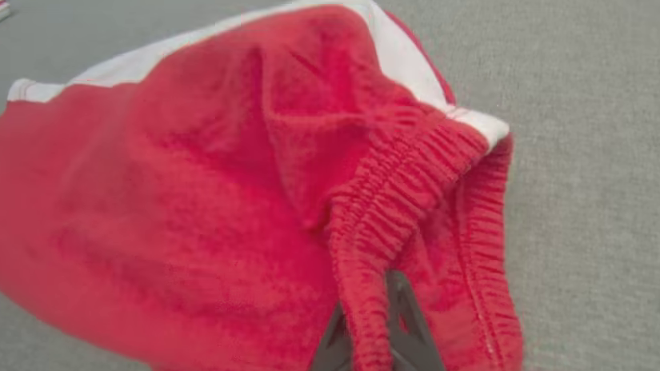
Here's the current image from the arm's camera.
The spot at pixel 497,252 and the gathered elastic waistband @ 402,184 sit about 1.8 inches from each other.
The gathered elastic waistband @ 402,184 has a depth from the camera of 4.3 inches.
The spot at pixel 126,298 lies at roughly 5.8 inches from the camera.
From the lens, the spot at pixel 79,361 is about 5.9 inches away.
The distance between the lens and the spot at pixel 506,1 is 9.7 inches.
